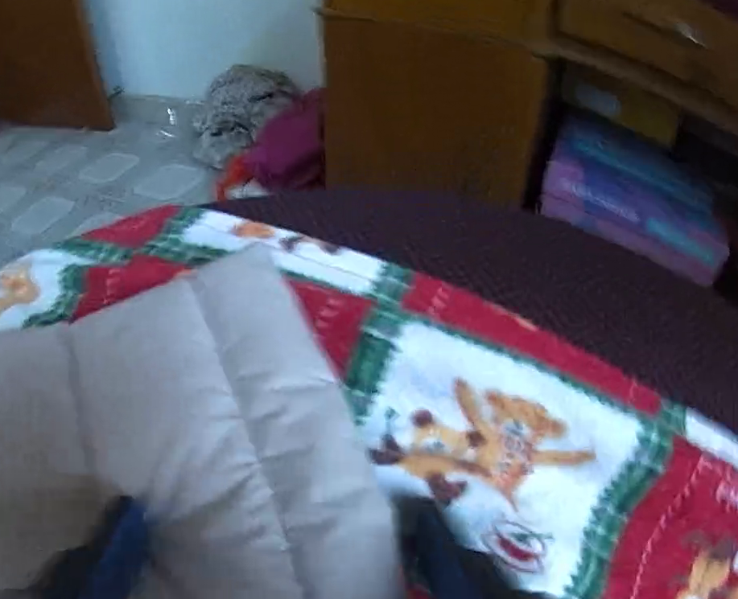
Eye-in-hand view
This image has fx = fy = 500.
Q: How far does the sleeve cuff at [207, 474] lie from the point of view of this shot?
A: 10.3 cm
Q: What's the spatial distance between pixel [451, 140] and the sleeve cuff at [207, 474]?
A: 71.5 cm
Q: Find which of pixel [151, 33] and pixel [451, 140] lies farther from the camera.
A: Pixel [151, 33]
